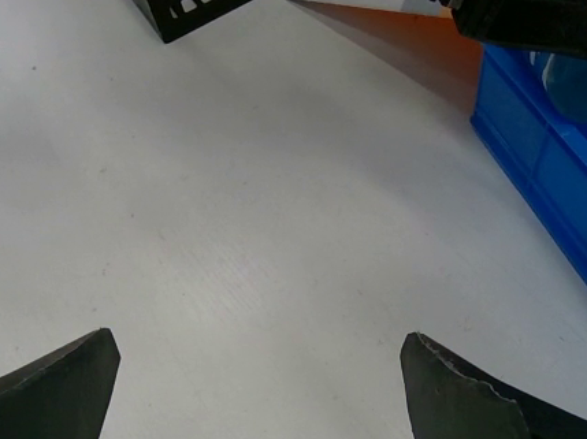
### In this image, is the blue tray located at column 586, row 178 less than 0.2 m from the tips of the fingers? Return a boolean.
False

